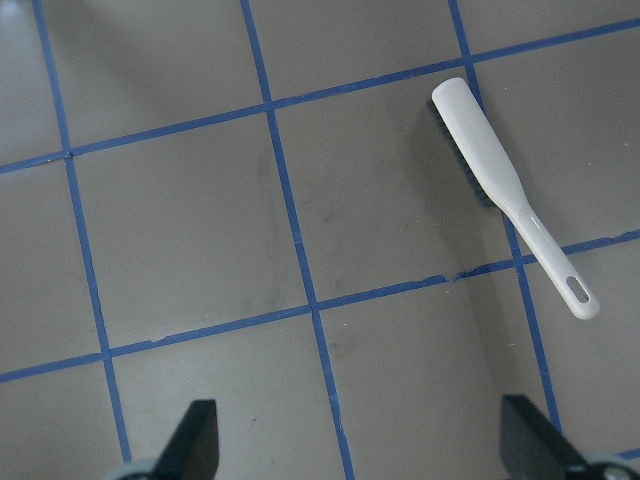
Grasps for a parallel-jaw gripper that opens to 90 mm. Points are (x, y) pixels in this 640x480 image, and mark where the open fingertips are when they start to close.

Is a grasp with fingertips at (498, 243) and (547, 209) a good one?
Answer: Yes

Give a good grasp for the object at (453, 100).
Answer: [[477, 208], [525, 185]]

